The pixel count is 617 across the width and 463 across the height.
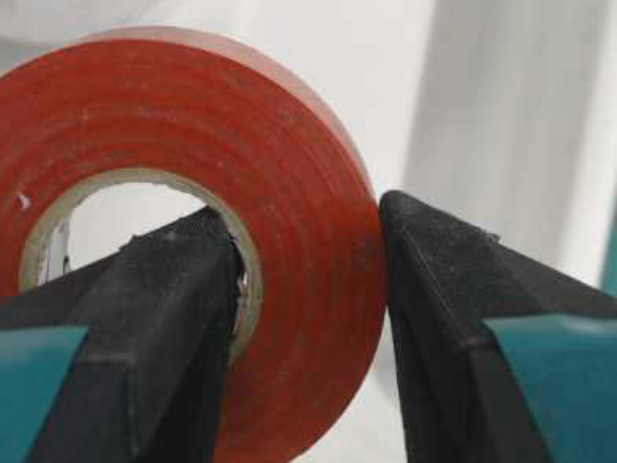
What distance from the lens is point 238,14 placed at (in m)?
0.24

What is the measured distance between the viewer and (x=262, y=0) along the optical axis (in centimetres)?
24.0

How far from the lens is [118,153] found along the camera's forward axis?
0.13 m

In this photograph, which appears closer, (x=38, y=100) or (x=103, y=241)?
(x=38, y=100)

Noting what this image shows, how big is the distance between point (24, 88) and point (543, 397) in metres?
0.08

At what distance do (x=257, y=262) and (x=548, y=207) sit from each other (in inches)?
3.74

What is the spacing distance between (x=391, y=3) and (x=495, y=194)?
2.06 inches

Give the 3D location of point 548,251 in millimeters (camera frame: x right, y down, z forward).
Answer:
(50, 4, 210)

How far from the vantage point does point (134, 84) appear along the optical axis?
127 millimetres

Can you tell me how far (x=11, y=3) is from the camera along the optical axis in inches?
8.64

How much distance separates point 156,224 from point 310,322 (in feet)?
0.38

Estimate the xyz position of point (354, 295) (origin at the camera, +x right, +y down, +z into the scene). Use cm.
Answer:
(0.6, 0.9, 13.8)

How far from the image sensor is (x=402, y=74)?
24.1 cm

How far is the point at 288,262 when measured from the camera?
0.14 m

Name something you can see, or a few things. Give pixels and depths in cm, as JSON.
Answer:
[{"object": "red tape", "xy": [150, 140], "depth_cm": 13.0}]

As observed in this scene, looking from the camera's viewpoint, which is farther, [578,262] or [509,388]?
[578,262]

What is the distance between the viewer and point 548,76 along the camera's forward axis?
0.21 meters

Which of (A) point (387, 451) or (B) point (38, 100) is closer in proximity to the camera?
(B) point (38, 100)
